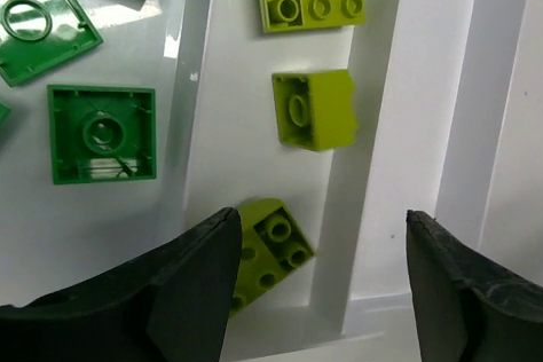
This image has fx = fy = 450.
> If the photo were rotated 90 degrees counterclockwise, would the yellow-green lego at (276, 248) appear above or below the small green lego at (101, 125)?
above
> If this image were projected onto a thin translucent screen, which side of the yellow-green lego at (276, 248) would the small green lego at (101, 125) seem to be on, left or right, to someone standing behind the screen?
right
